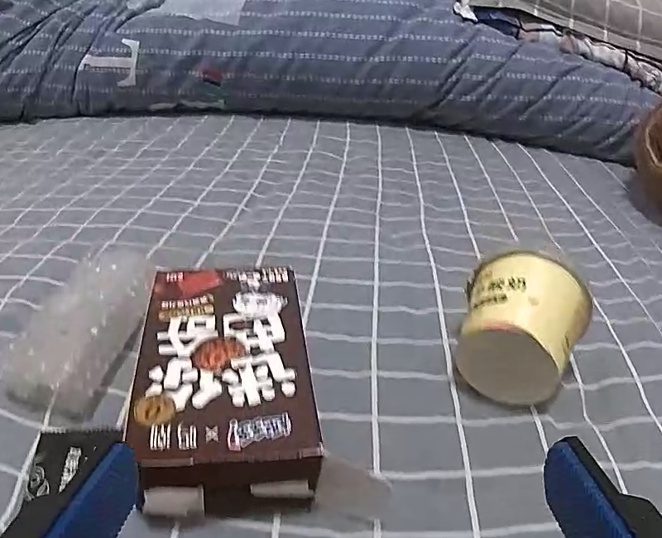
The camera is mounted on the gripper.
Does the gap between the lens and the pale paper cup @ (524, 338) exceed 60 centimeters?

no

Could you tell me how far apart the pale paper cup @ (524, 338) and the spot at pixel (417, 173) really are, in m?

0.437

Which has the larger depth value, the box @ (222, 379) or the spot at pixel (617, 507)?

box @ (222, 379)

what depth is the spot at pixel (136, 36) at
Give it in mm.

795

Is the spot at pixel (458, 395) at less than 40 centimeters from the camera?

yes

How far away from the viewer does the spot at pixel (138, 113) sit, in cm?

87.9

